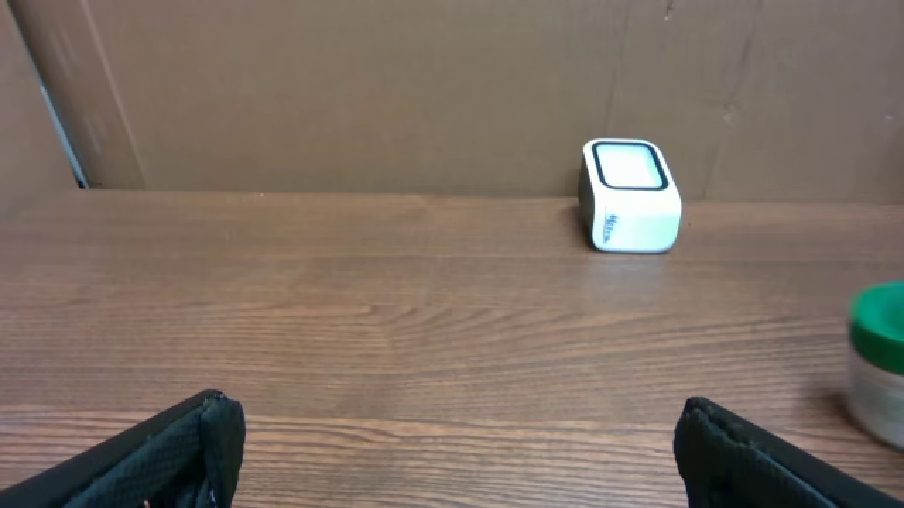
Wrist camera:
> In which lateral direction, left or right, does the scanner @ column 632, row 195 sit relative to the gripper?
Right.
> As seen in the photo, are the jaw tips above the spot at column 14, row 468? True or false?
True.
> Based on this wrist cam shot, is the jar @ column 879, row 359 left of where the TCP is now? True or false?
False.
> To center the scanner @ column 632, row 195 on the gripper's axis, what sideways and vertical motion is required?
184 millimetres to the right / 81 millimetres down.
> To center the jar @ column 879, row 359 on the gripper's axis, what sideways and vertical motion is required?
250 millimetres to the right / 100 millimetres down.
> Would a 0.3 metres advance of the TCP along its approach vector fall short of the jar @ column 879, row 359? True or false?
False.
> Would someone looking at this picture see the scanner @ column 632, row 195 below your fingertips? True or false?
False.
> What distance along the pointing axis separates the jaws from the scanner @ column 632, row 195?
382 millimetres.
